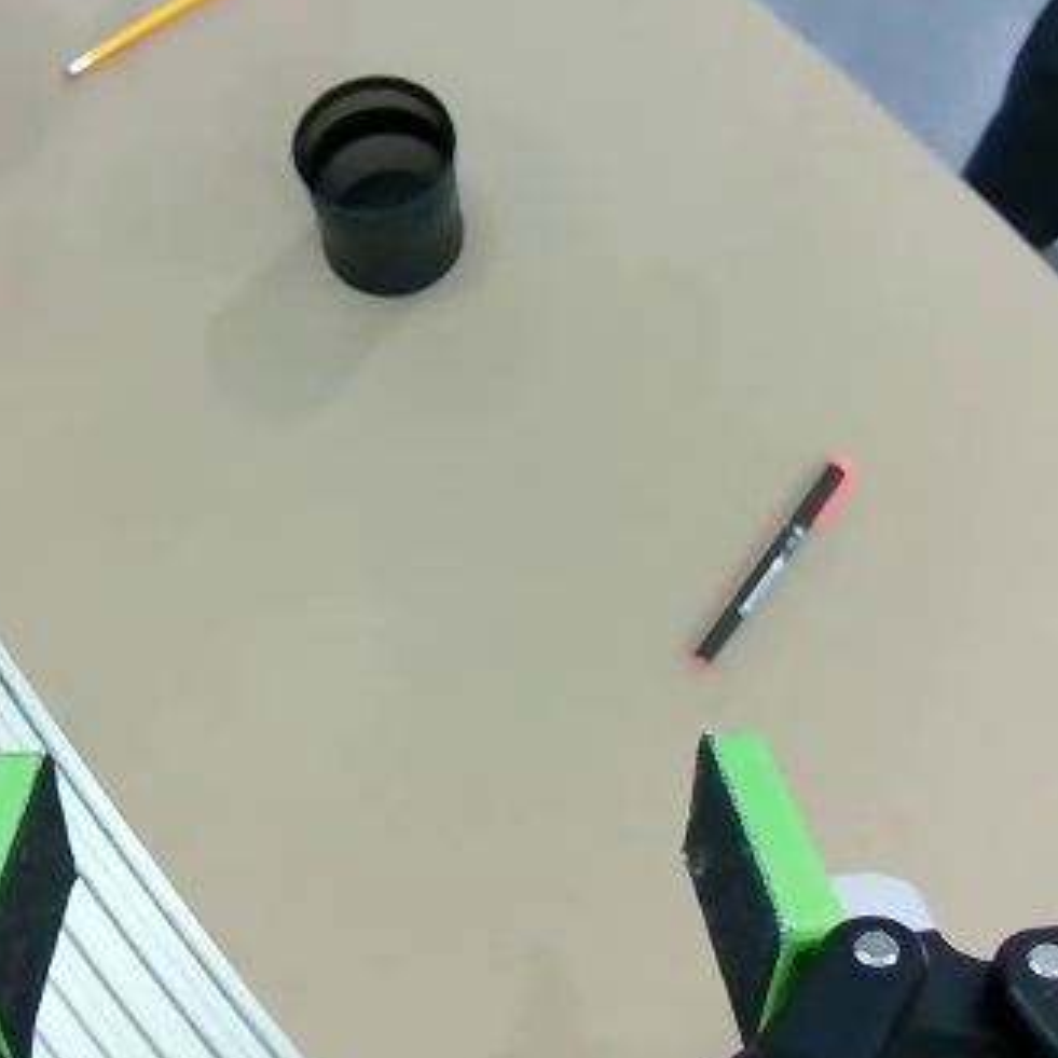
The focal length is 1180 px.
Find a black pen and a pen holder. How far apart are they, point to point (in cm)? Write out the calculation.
Black pen: pixel (816, 506), depth ≈ 58.1 cm
Pen holder: pixel (376, 137), depth ≈ 61.8 cm
Offset across the image ≈ 30.2 cm
Depth offset = 61.8 - 58.1 = 3.7 cm
Straight-line distance = sqrt(offset across the image^2 + depth offset^2) = sqrt(30.2^2 + 3.7^2) = 30.4 cm
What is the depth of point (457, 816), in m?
0.566
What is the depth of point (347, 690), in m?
0.592
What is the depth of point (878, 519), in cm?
58.3
